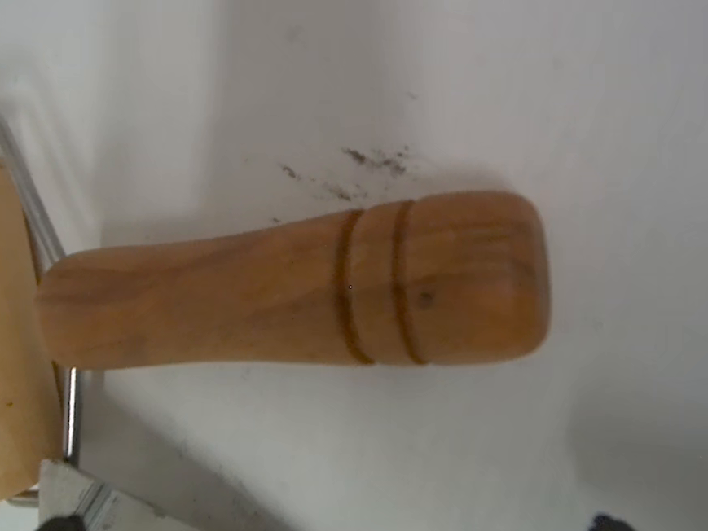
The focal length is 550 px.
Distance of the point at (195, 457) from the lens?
I'd estimate 161 millimeters.
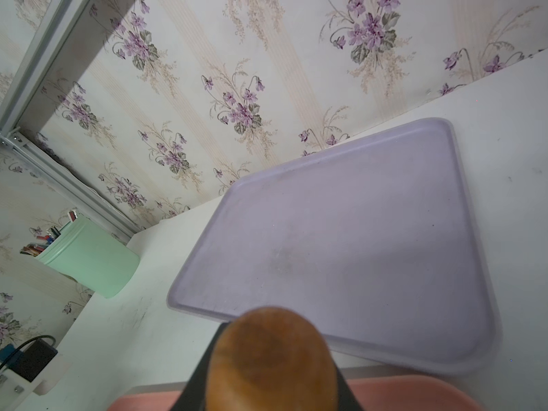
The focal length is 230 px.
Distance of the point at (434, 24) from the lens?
I'd estimate 321 millimeters.
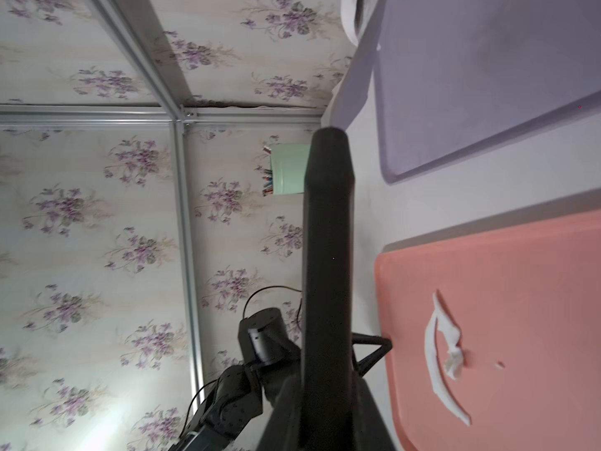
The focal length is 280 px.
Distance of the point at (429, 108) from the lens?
I'd estimate 300 millimeters.
